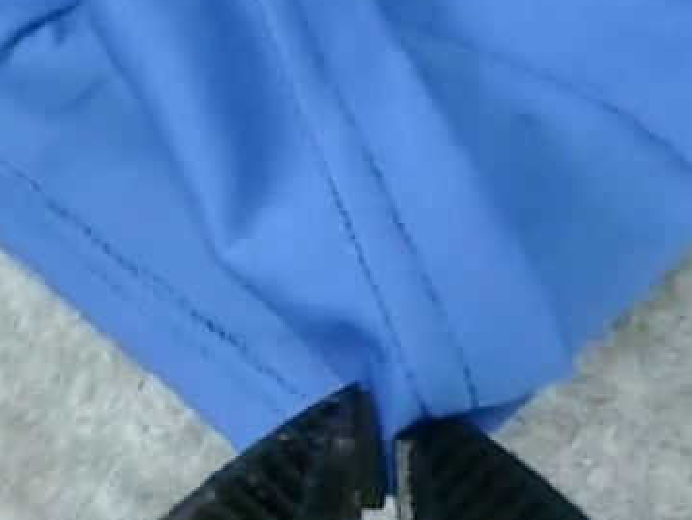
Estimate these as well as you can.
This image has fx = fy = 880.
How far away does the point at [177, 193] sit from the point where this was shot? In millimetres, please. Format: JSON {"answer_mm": 166}
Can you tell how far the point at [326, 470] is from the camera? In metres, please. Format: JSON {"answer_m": 0.116}
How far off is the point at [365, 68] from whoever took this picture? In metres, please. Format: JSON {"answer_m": 0.147}
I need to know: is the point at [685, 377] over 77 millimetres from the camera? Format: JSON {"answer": true}
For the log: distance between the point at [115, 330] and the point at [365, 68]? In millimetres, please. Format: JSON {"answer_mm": 72}
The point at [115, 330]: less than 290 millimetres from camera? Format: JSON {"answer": true}
